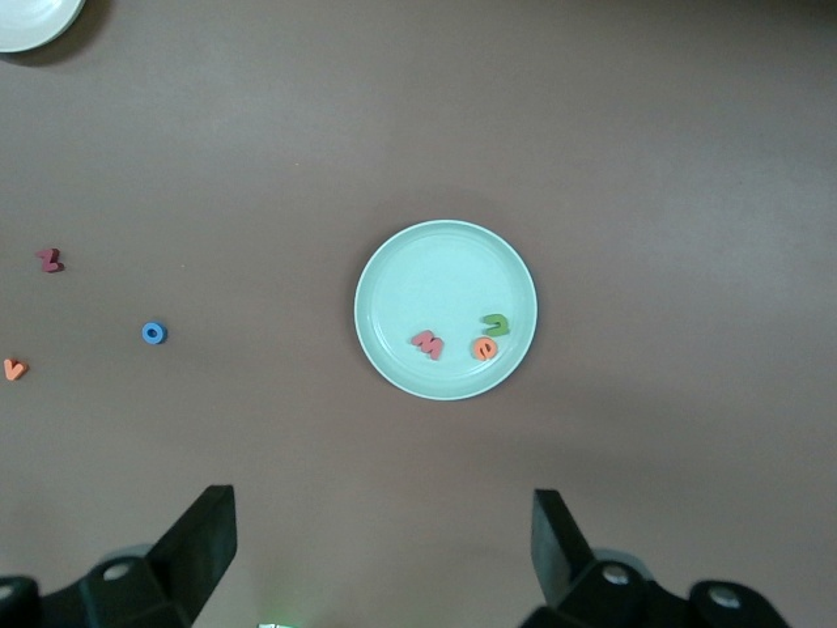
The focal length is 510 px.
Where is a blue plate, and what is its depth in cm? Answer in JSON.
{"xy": [440, 275], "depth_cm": 56.1}
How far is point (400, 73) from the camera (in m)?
0.530
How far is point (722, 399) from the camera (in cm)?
58.3
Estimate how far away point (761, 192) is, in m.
0.541
